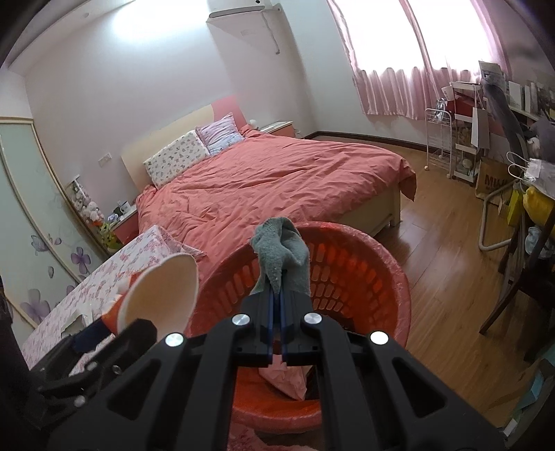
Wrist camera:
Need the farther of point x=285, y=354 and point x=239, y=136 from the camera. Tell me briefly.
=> Comparing point x=239, y=136 and point x=285, y=354, the more distant object is point x=239, y=136.
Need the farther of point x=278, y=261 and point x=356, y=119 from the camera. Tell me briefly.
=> Comparing point x=356, y=119 and point x=278, y=261, the more distant object is point x=356, y=119.
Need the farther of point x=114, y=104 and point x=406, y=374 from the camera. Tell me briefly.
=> Comparing point x=406, y=374 and point x=114, y=104, the more distant object is point x=114, y=104.
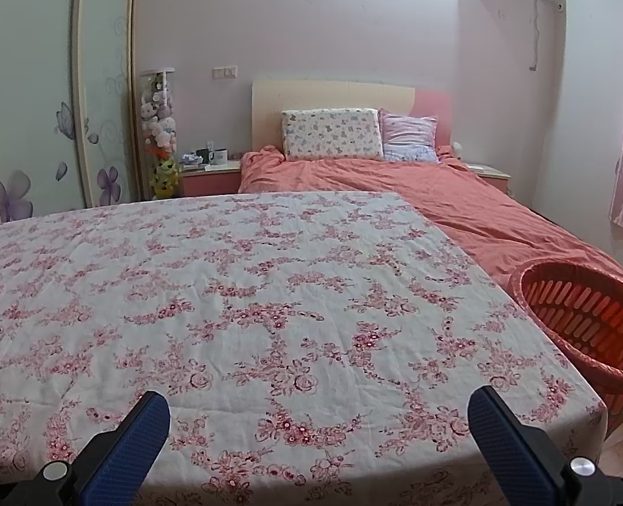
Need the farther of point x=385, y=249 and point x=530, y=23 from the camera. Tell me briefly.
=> Comparing point x=530, y=23 and point x=385, y=249, the more distant object is point x=530, y=23.
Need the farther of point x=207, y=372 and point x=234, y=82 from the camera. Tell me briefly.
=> Comparing point x=234, y=82 and point x=207, y=372, the more distant object is point x=234, y=82.
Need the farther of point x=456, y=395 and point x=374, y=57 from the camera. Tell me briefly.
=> Comparing point x=374, y=57 and point x=456, y=395, the more distant object is point x=374, y=57.
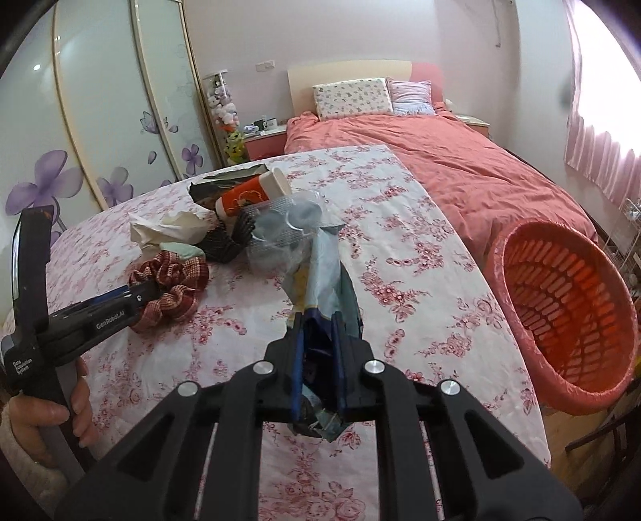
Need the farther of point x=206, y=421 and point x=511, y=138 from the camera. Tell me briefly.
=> Comparing point x=511, y=138 and point x=206, y=421, the more distant object is point x=511, y=138.
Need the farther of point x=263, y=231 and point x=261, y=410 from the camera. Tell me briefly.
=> Comparing point x=261, y=410 and point x=263, y=231, the more distant object is point x=263, y=231.
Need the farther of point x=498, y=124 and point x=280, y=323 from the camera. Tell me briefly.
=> Comparing point x=280, y=323 and point x=498, y=124, the more distant object is point x=498, y=124.
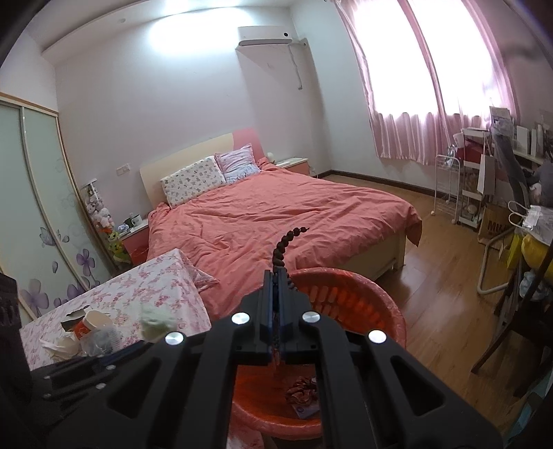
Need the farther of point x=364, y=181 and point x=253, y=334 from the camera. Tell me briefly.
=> Comparing point x=253, y=334 and point x=364, y=181, the more distant object is point x=364, y=181.
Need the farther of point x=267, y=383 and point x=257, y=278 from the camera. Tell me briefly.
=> Comparing point x=257, y=278 and point x=267, y=383, the more distant object is point x=257, y=278.
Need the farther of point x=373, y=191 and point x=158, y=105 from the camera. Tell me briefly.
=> Comparing point x=158, y=105 and point x=373, y=191, the more distant object is point x=158, y=105.
